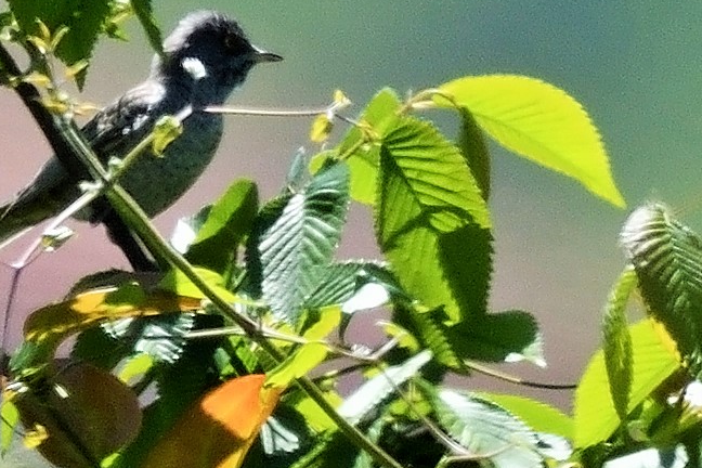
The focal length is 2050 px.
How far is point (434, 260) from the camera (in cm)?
78.4
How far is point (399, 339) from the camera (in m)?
0.796
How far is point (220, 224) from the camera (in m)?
0.836
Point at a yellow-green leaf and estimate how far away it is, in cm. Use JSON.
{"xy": [536, 127], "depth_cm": 80.8}
